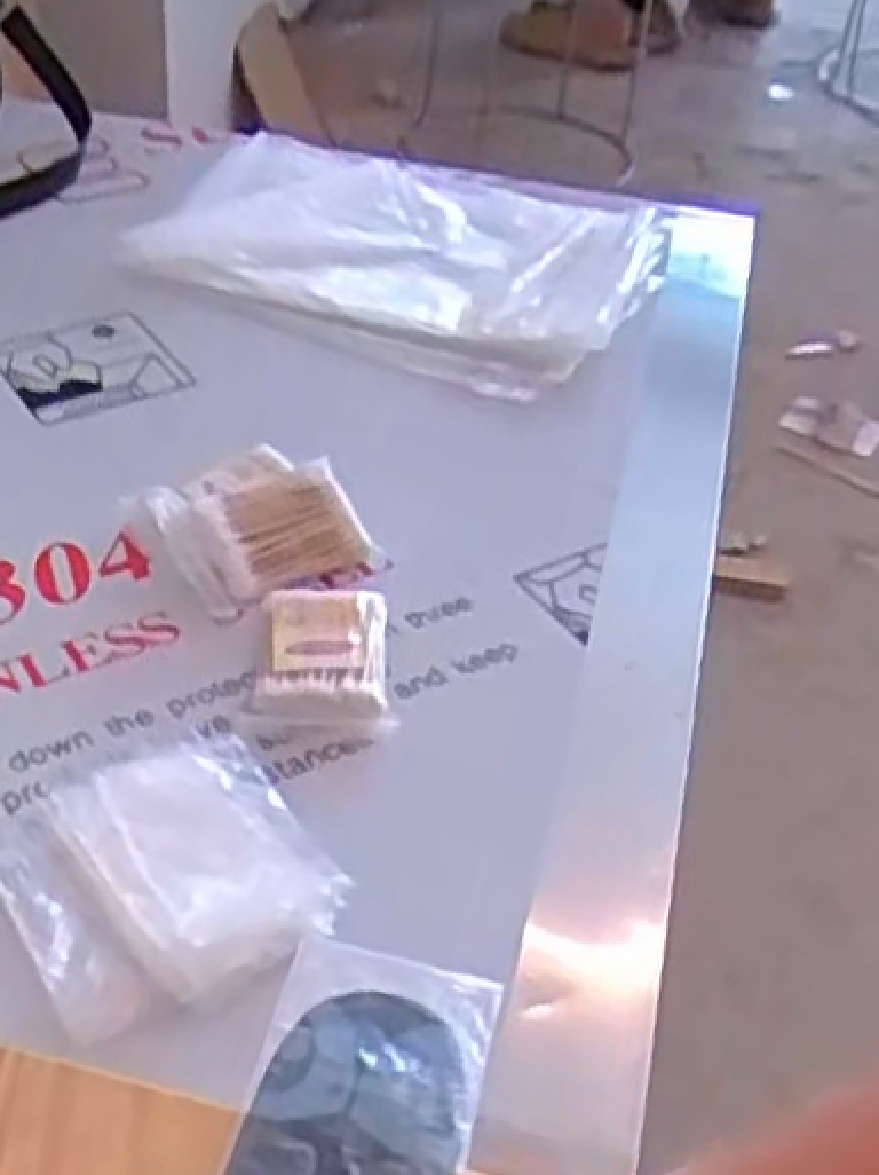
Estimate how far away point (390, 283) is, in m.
0.914
